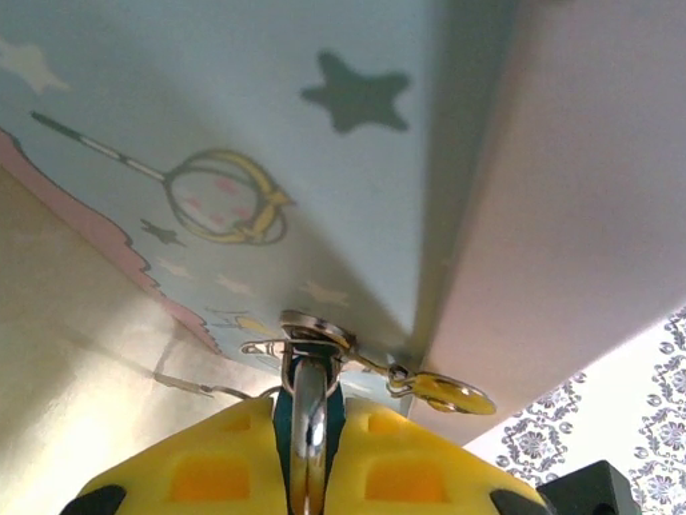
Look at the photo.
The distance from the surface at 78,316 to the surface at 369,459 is 0.057 m.
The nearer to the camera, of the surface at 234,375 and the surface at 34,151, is the surface at 34,151.
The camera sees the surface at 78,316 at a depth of 0.091 m.
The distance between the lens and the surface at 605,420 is 0.623 m.
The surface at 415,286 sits 0.065 m from the camera.
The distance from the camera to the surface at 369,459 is 0.073 m.
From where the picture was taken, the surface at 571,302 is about 0.058 m away.
